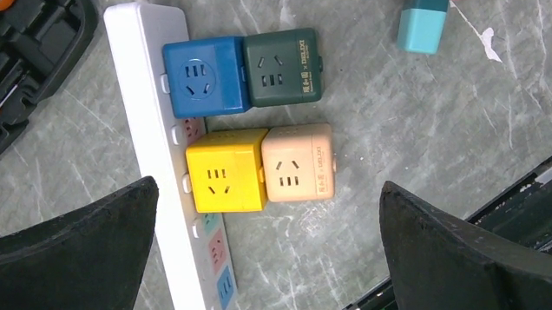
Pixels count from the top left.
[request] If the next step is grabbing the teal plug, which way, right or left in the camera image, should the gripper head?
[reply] Right.
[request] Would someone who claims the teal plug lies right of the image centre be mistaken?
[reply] No.
